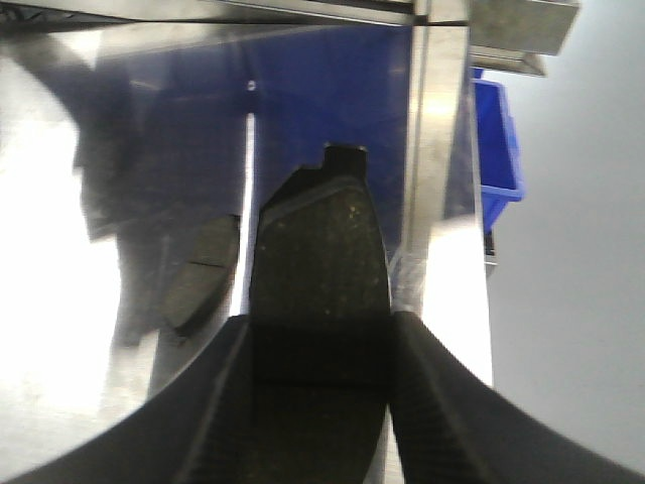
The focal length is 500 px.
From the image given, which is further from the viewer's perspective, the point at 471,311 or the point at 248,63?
the point at 248,63

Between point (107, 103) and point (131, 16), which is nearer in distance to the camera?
point (107, 103)

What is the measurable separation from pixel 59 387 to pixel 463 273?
0.929 feet

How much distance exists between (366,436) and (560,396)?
3.909 ft

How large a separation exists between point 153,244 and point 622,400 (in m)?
1.149

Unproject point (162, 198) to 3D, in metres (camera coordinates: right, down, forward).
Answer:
(-0.140, -0.025, 0.427)

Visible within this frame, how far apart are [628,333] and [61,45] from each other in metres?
1.319

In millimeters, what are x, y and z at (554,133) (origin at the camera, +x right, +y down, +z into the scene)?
(785, -321, 1717)

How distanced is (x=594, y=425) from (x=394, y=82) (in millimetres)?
970

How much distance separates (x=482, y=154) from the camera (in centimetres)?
132.5

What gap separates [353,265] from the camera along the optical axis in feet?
0.391

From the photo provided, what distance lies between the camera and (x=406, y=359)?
0.103 m

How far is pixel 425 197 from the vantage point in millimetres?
412

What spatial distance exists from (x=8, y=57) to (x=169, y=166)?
0.307 m

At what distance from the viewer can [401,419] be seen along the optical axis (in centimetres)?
10.6

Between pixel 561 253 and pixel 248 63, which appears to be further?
pixel 561 253

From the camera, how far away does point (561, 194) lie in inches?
59.76

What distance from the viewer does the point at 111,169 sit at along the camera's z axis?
1.492ft

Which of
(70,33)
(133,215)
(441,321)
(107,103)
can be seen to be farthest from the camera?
(70,33)

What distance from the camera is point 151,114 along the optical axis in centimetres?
50.5

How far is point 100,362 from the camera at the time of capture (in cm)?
33.4

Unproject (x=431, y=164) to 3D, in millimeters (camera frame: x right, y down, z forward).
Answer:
(93, -55, 437)

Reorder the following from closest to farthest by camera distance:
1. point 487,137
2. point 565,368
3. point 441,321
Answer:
point 441,321 → point 565,368 → point 487,137
